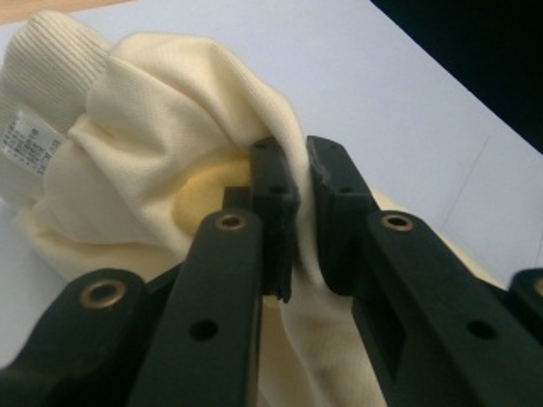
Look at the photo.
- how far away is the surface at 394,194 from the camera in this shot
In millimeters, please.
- 302 mm.
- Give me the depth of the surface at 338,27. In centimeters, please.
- 41.0 cm.
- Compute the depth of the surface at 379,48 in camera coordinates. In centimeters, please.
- 42.7 cm.
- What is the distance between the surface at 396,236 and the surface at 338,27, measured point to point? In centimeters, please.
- 39.4 cm.
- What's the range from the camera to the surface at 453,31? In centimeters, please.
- 80.9 cm.
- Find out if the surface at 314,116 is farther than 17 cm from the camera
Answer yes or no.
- Yes.
